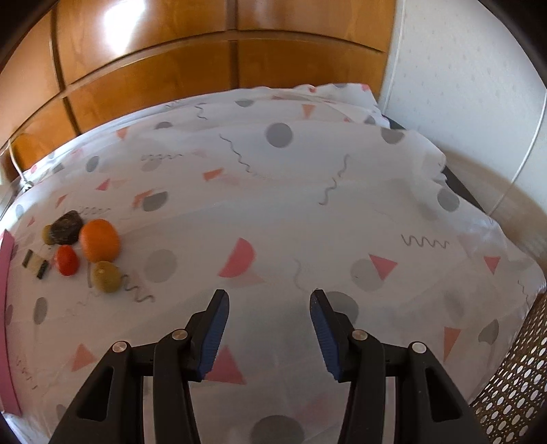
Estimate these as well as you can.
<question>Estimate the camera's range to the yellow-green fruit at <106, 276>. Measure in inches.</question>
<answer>Looks like 4.8 in.</answer>
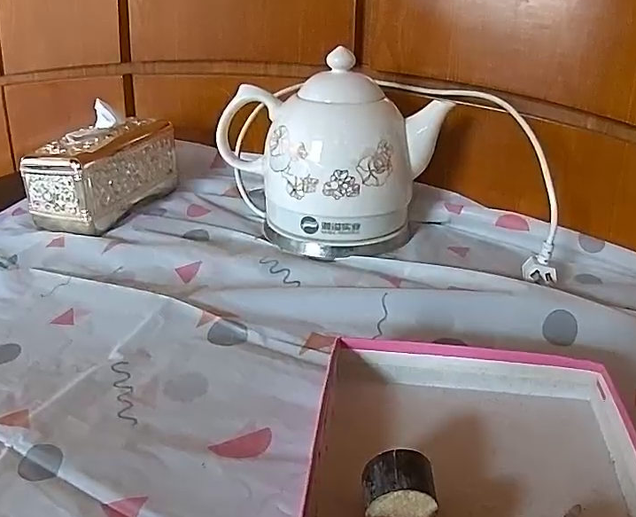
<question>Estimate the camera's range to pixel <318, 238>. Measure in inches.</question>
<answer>Looks like 20.4 in.</answer>
